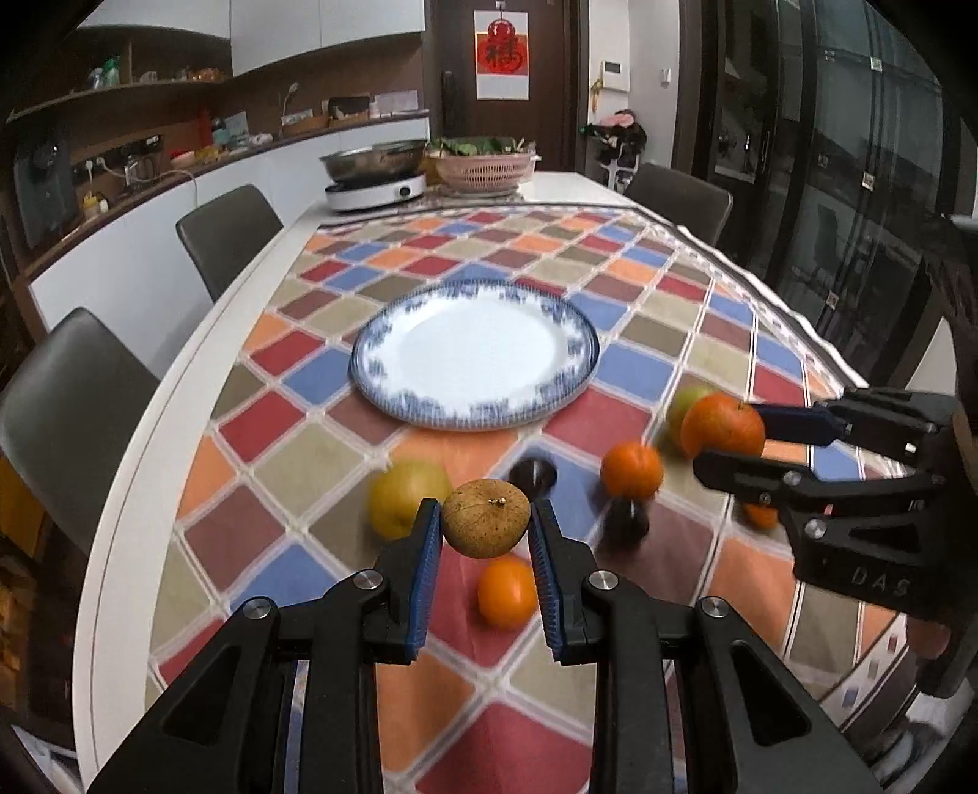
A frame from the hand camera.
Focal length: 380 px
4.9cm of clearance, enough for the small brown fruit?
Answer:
Yep
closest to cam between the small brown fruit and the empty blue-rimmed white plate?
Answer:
small brown fruit
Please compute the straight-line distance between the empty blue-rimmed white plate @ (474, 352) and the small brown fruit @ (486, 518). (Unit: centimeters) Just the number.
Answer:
24.6
